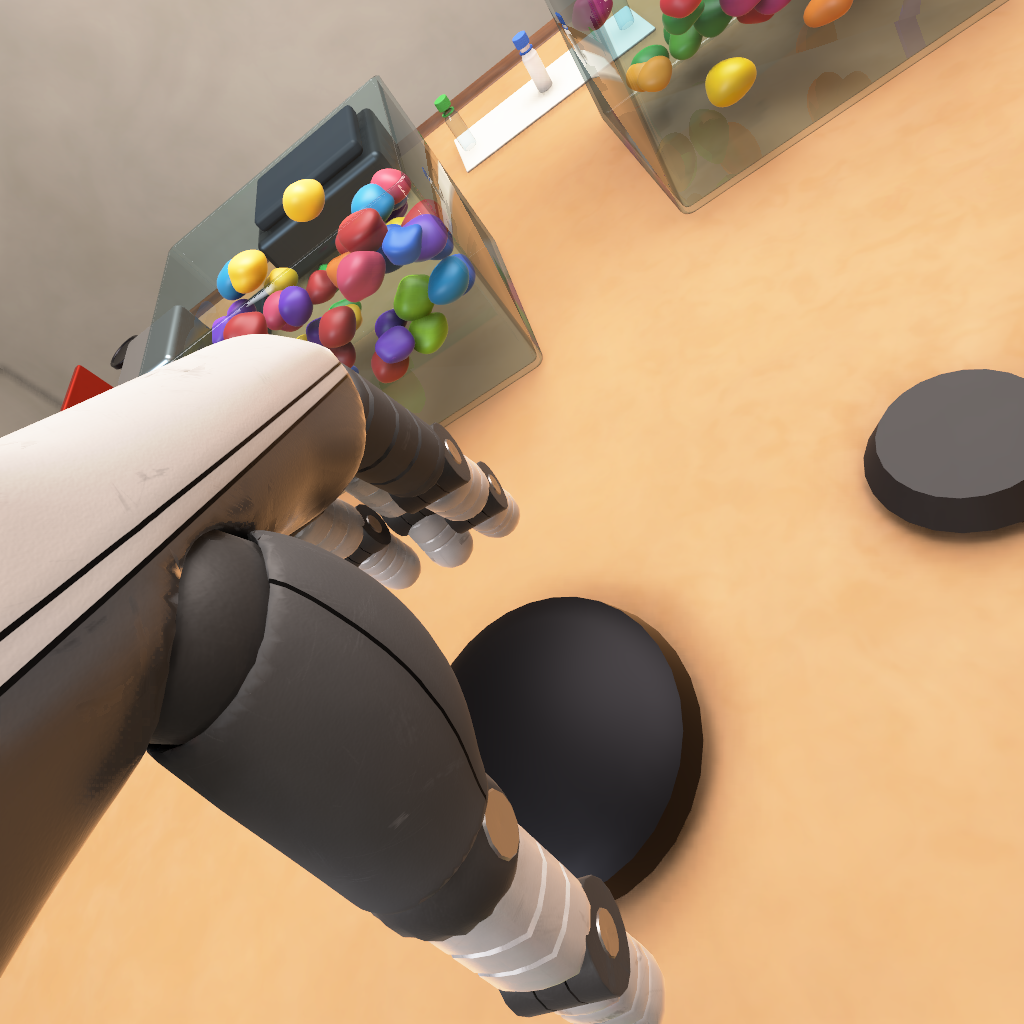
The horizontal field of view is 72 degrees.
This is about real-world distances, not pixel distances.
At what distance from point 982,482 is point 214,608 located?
1.370 ft

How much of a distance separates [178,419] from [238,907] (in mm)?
571

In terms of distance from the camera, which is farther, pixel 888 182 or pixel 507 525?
pixel 888 182

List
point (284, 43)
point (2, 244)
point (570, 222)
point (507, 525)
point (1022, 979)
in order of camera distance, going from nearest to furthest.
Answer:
point (507, 525), point (1022, 979), point (570, 222), point (284, 43), point (2, 244)

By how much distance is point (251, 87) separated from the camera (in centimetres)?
239.7

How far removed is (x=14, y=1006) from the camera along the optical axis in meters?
0.627

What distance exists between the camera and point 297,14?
2279 millimetres

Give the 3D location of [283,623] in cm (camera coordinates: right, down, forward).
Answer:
(-3.2, 1.6, 9.9)

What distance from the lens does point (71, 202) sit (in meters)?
2.536

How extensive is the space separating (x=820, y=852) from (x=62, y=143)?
3006 mm

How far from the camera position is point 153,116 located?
2399 millimetres

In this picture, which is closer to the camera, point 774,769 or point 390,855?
point 390,855

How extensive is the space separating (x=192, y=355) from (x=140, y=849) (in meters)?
0.668

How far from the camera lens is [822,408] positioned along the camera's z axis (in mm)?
498

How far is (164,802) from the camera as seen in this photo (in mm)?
659

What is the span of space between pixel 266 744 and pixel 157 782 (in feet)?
2.282

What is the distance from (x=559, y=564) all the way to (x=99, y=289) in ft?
9.598

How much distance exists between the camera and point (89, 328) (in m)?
2.883

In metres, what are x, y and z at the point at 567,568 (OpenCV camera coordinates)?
(0.043, 0.044, 0.547)

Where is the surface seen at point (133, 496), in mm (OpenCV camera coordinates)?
(-49, -2, 92)

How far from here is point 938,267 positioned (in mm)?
506

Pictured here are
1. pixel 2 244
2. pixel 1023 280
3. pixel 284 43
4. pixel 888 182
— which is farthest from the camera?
pixel 2 244
